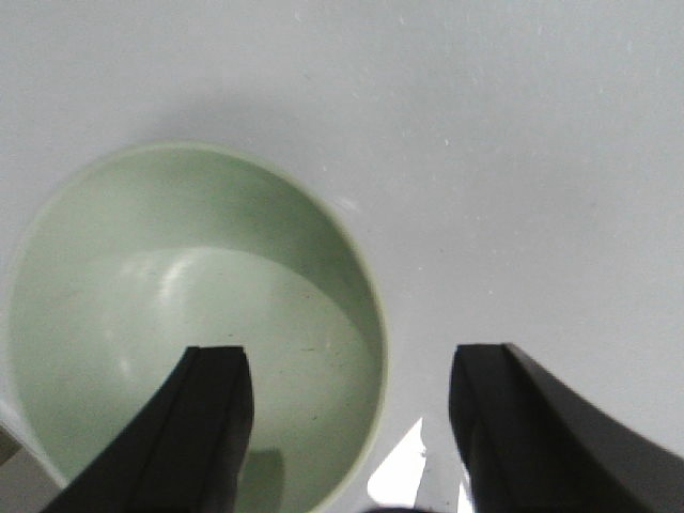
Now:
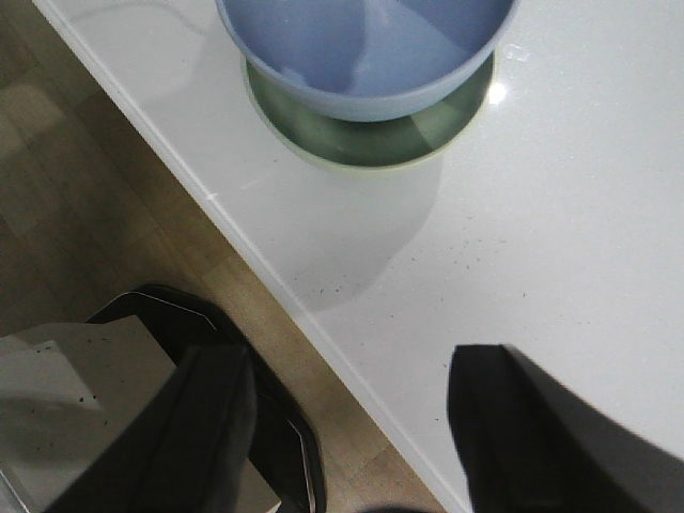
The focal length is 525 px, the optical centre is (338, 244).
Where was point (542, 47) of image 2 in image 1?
[495, 149]
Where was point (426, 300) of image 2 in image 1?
out of view
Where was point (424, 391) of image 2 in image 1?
out of view
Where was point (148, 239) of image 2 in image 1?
hidden
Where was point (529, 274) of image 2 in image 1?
out of view
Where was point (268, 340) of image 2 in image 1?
hidden
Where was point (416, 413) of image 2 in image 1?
out of view
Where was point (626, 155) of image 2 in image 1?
[671, 318]
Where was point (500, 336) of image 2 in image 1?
out of view
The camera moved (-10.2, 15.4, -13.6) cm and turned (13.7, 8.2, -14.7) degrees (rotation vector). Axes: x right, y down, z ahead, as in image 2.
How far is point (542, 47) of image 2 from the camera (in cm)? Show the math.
Same point in image 1: (495, 149)
Lens distortion: small
Corrected for the turn = (495, 149) rotated by (-13.7, -8.2, 14.7) degrees = (418, 307)
Shift in y = 307 - 47 = 260 px
Pixels from centre = 307 - 244 = 63 px
Depth = (focal length × move down - pixels from centre × move ahead) / shift = (525 × 15.4 - 63 × (-13.6)) / 260 = (8085 - (-856.8)) / 260 = 8941.8 / 260 = 34.4 cm
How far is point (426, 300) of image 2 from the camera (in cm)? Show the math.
Same point in image 1: out of view, so can't triangulate
Depth by eye ≈ 30.7 cm
